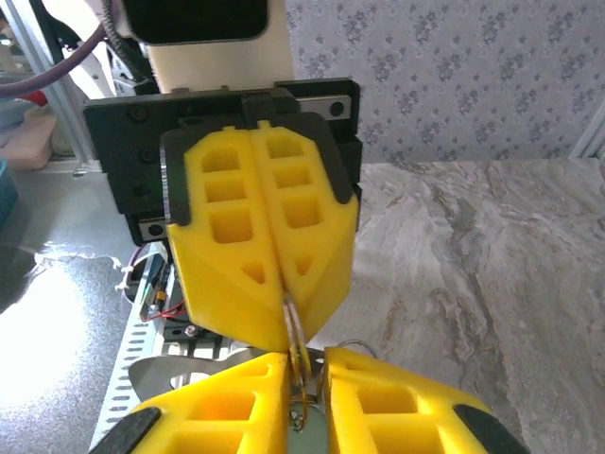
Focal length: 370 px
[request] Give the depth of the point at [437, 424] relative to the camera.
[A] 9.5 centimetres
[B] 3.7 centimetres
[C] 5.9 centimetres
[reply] [C] 5.9 centimetres
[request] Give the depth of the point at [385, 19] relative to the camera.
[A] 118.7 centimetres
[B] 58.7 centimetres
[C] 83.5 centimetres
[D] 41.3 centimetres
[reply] [B] 58.7 centimetres
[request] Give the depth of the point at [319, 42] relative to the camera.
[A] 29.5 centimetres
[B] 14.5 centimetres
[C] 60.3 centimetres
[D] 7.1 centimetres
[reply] [C] 60.3 centimetres
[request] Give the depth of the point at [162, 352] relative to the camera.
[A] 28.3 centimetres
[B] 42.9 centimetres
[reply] [B] 42.9 centimetres
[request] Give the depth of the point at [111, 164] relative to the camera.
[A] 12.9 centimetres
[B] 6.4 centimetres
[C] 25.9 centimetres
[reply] [A] 12.9 centimetres
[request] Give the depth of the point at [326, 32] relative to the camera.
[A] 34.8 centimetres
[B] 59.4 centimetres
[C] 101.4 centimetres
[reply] [B] 59.4 centimetres
